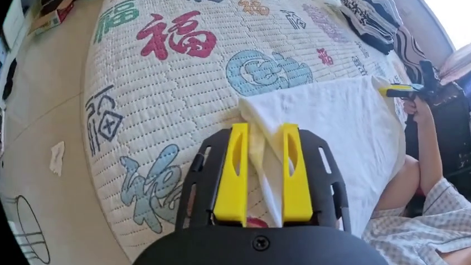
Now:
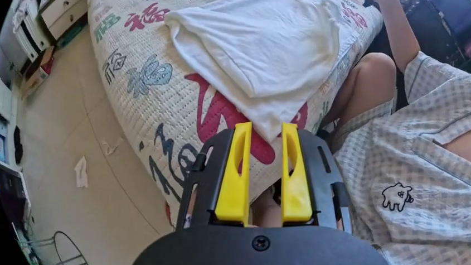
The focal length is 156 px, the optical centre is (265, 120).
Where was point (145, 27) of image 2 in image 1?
[169, 58]
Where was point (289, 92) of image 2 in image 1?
hidden
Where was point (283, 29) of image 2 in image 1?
[355, 135]
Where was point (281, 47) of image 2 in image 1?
[352, 172]
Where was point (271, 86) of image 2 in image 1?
hidden
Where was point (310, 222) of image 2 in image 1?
on the gripper
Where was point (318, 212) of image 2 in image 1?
on the gripper
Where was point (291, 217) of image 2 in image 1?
on the gripper
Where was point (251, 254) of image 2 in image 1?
on the gripper
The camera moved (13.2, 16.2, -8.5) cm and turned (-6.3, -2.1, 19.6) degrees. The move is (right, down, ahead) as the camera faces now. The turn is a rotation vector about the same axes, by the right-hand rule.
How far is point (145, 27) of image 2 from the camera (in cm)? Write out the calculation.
Match in image 1: (169, 58)
Lens distortion: too large to triangulate
Depth by eye ≈ 26.1 cm
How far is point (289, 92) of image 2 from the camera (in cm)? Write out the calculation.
Match in image 1: hidden, so can't triangulate
Depth by eye ≈ 27.1 cm
